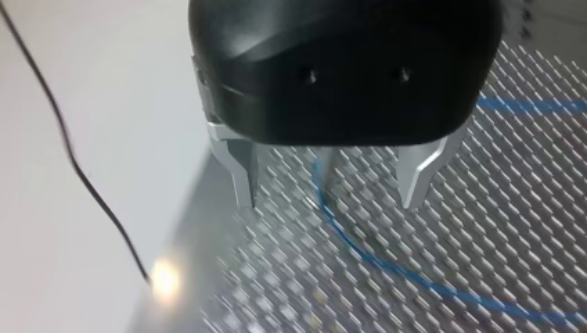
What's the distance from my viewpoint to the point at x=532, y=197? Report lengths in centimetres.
It's roughly 39.5 cm from the lens.
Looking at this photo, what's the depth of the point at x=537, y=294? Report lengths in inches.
Maybe 14.0 in.
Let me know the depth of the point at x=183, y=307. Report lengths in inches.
It's roughly 13.1 in from the lens.
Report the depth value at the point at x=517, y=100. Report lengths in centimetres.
The point at x=517, y=100 sits about 44.5 cm away.
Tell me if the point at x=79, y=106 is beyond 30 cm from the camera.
yep
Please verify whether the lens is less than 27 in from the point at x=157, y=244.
yep
